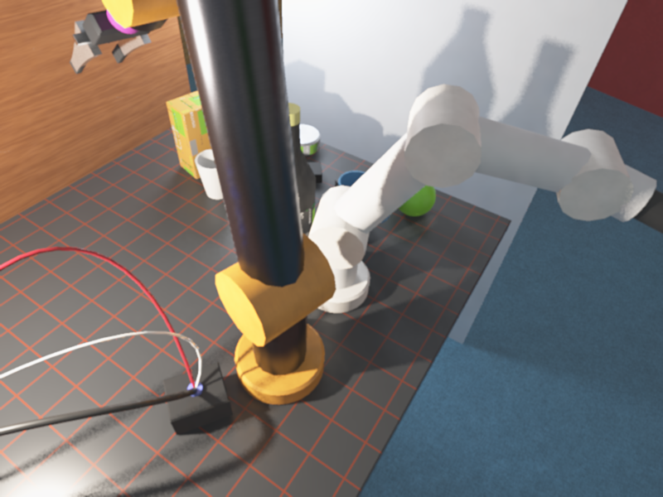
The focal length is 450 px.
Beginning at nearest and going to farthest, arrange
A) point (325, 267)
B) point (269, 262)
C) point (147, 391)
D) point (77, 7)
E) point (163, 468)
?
point (269, 262) → point (325, 267) → point (163, 468) → point (147, 391) → point (77, 7)

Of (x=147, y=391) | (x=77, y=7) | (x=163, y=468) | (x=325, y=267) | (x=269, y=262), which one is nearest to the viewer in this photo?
(x=269, y=262)

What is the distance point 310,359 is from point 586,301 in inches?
64.63

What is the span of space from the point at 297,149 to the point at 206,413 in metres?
0.369

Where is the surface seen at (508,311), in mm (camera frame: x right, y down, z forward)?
(708, 254, 1818)

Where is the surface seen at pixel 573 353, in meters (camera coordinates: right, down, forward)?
(0.903, 0.392, 1.700)

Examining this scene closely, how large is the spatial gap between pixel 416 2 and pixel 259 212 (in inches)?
34.34

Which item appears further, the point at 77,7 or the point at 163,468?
the point at 77,7

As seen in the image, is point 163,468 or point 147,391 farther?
point 147,391

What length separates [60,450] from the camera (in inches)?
22.54

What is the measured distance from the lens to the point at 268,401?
620 mm

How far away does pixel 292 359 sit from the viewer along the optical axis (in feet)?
1.973

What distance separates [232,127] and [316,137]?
681 mm

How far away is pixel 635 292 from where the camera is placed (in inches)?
75.69

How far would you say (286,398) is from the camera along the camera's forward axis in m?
0.613

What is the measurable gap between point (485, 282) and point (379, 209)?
3.199 ft

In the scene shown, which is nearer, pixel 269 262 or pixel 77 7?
pixel 269 262

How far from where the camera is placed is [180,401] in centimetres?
57.9

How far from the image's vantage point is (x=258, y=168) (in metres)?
0.396

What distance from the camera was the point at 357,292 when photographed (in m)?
0.726

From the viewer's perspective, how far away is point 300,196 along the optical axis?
65.7cm

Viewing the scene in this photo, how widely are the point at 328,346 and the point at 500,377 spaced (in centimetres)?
114.4

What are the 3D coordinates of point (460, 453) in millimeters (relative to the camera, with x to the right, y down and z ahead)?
(404, 642, 1424)
